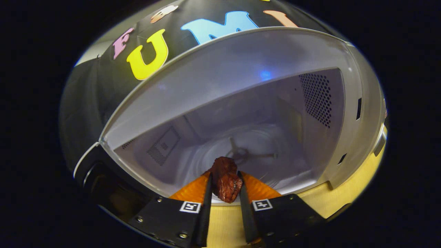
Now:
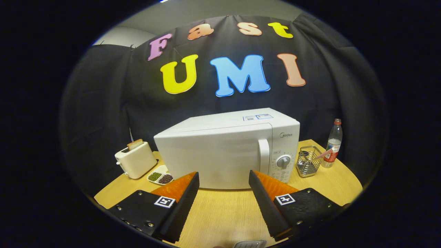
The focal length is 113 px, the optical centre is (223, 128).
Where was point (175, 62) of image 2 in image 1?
[141, 46]
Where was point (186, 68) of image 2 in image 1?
[154, 46]
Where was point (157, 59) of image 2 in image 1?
[122, 53]
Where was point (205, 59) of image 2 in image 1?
[174, 29]
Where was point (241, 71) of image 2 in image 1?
[226, 26]
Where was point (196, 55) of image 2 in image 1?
[162, 30]
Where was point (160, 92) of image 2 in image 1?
[131, 83]
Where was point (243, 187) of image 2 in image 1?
hidden
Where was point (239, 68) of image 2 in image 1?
[223, 24]
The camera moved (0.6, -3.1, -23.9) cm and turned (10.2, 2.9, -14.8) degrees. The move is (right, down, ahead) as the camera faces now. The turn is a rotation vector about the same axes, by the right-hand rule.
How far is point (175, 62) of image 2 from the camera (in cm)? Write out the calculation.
Match in image 1: (141, 46)
Lens distortion: too large to triangulate
Estimated depth ≈ 63.9 cm
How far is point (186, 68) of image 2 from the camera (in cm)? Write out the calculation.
Match in image 1: (154, 46)
Lens distortion: too large to triangulate
Estimated depth ≈ 64.4 cm
